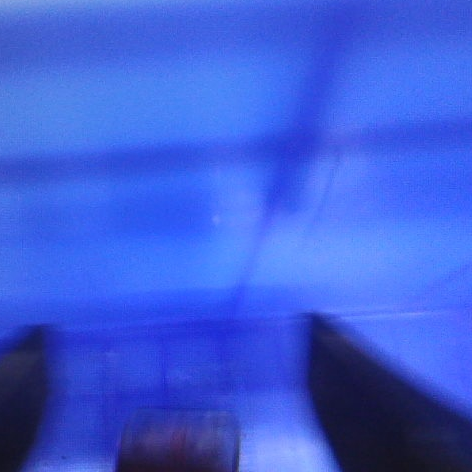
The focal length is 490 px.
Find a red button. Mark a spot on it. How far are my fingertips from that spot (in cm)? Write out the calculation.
Where the fingertips would meet: at (176, 354), depth ≈ 11.7 cm
Red button: at (180, 440), depth ≈ 15.8 cm
Forward = object depth - fingertip depth = 15.8 - 11.7 = 4.1 cm
Right of the fingertips ≈ 0.1 cm
Down from the fingertips ≈ 3.9 cm
Straight-line distance = √(forward² + right² + down²) = √(4.1² + 0.1² + 3.9²) = 5.7 cm
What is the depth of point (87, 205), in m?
0.078
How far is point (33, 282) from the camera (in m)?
0.113
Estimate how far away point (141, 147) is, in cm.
6.4
